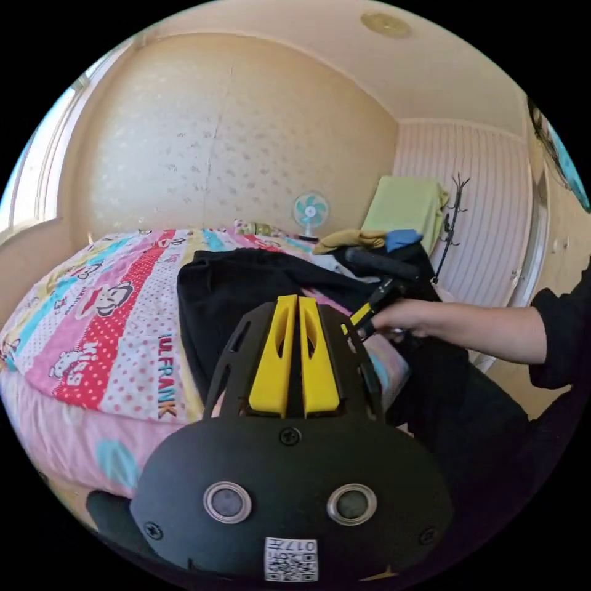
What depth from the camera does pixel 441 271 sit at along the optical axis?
1.764 meters

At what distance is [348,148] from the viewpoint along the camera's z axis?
5.414 ft

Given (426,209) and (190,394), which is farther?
(426,209)

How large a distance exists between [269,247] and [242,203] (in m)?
0.816

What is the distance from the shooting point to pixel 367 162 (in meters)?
1.855

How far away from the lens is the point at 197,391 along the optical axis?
0.712 feet

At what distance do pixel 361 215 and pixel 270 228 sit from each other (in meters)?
1.453

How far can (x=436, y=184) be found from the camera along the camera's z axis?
1.441 m

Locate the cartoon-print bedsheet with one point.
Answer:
[104,320]

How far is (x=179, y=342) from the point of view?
0.289 meters

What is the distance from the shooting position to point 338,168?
1758 millimetres

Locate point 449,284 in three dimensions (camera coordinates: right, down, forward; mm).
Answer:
(1902, -224, 1696)

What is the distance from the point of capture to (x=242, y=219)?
1599 mm

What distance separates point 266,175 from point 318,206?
631 mm

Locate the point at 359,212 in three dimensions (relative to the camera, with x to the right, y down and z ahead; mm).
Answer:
(871, -1284, 2212)

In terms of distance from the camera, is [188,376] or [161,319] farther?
[161,319]

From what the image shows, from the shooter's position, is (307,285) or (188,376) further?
(307,285)

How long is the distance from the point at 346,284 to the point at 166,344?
1.888 feet
